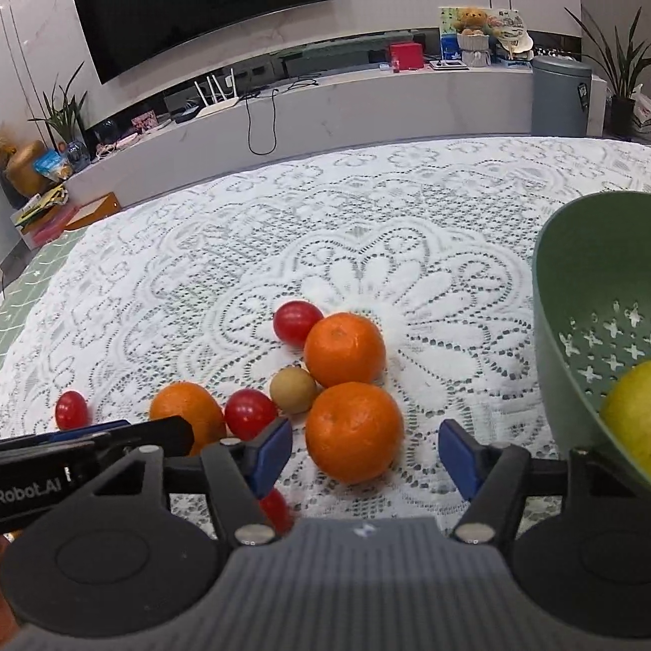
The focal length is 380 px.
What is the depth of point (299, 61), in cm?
142.4
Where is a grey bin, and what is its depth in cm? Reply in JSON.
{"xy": [562, 82], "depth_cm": 103.6}
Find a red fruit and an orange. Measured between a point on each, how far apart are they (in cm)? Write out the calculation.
Red fruit: at (295, 317), depth ≈ 22.6 cm
Orange: at (353, 425), depth ≈ 15.6 cm
Offset across the image ≈ 6.2 cm
Depth offset = 22.6 - 15.6 = 7.0 cm
Total distance = sqrt(offset across the image^2 + depth offset^2) = sqrt(6.2^2 + 7.0^2) = 9.4 cm
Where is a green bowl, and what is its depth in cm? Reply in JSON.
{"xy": [631, 272], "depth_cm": 19.4}
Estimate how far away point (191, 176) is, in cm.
155.4
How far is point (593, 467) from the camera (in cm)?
7.6
